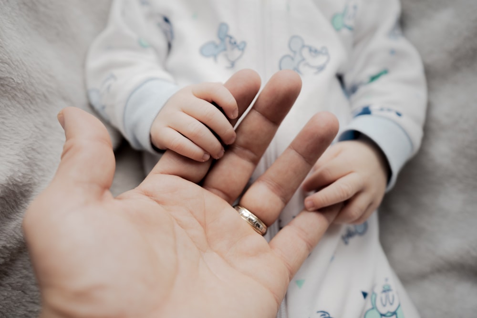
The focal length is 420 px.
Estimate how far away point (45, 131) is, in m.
0.219
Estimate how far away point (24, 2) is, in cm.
22.6
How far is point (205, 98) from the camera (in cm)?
21.2
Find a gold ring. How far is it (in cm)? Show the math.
Location: (252, 220)
Edge pixels: (234, 205), (265, 232)
Apparent size = sqrt((265 - 234)^2 + (232 - 205)^2) = 41 px
True size: about 2.1 cm
Depth = focal length * true size / apparent size = 420 * 2.1 / 41 = 21.5 cm
